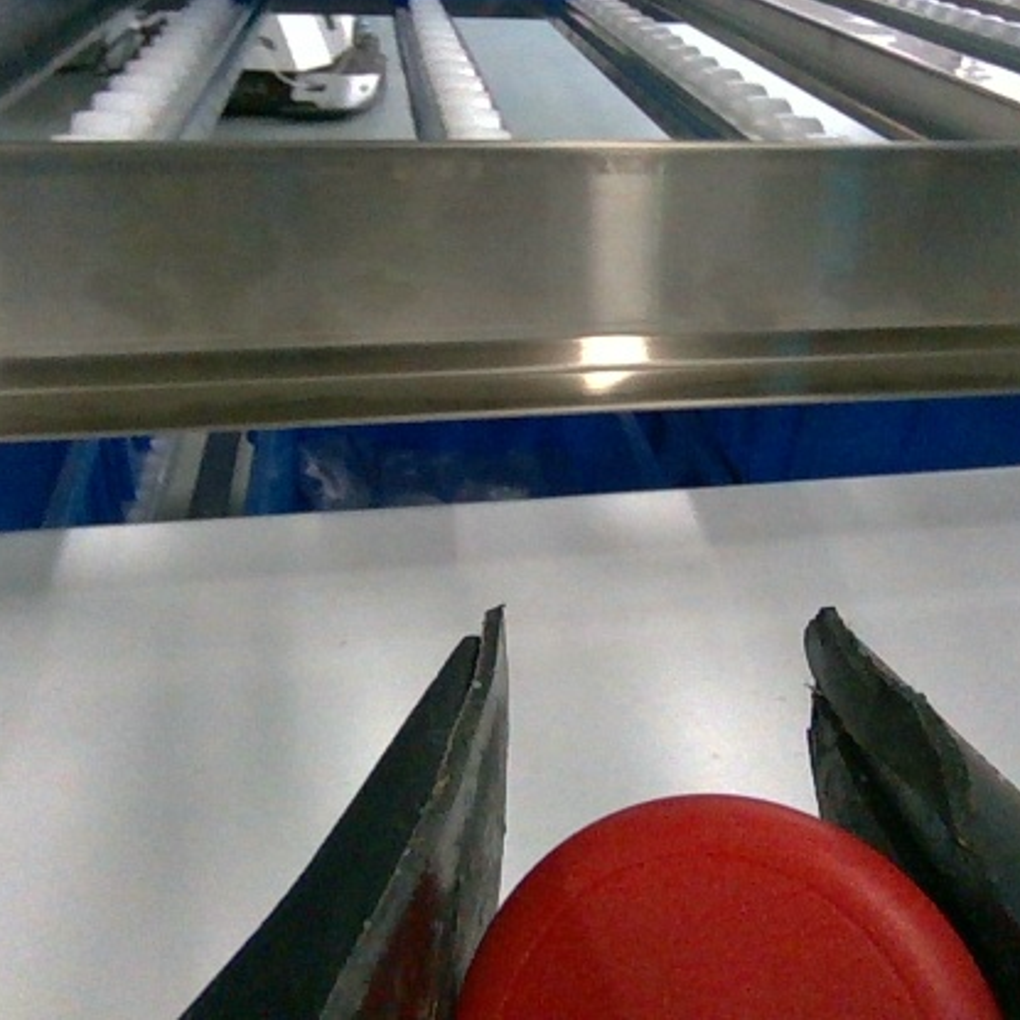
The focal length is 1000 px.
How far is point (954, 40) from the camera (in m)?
0.855
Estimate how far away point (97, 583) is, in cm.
39.1
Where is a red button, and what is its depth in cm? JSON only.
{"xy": [709, 908], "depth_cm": 6.5}
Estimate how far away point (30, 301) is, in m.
0.301
